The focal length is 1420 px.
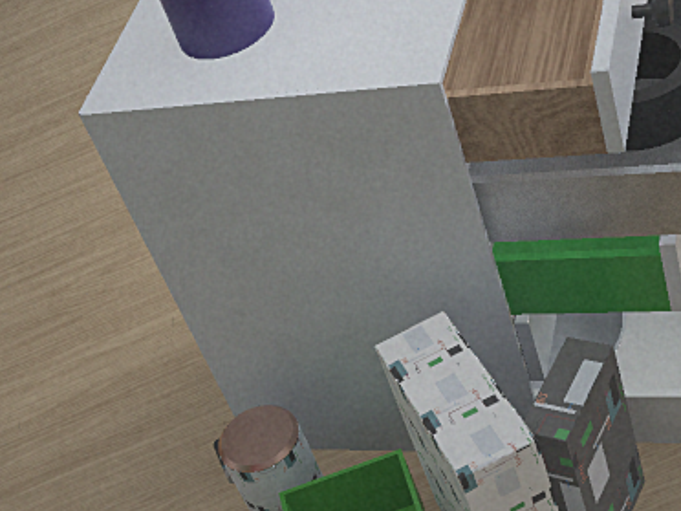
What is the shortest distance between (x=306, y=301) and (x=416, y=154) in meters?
0.205

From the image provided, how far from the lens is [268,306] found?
1218 mm

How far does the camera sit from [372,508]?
126.2 cm

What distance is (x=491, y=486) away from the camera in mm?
1029

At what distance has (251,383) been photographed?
130.2 cm

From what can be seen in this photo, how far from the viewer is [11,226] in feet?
5.768

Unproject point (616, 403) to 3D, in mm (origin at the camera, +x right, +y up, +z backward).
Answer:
(217, -117, -1133)

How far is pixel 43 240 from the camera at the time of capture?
1717mm

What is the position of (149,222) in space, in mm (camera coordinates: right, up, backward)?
(-159, 27, -1175)

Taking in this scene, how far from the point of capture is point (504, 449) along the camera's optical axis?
102.0cm

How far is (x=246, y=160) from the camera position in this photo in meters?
1.097

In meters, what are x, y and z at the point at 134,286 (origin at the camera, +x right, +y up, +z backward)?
(-0.234, -0.035, -1.605)

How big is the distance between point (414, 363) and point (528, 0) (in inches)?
12.55

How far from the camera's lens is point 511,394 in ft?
4.024
